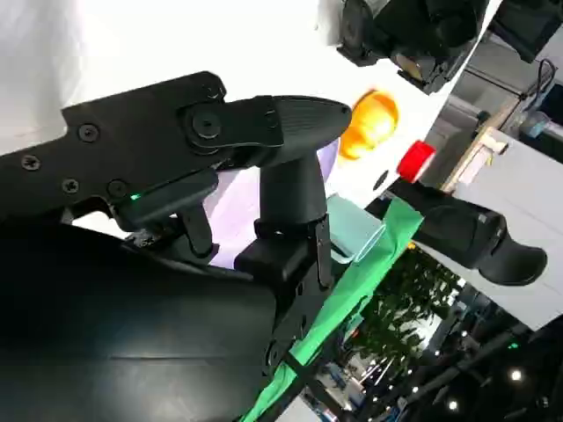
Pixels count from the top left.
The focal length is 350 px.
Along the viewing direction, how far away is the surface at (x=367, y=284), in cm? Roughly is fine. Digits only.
112
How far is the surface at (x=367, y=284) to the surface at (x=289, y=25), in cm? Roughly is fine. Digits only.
98
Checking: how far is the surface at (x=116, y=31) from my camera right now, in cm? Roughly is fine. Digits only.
16
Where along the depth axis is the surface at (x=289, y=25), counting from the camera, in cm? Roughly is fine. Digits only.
25
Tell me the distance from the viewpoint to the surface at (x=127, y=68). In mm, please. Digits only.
174
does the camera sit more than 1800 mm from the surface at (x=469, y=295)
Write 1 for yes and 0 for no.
1
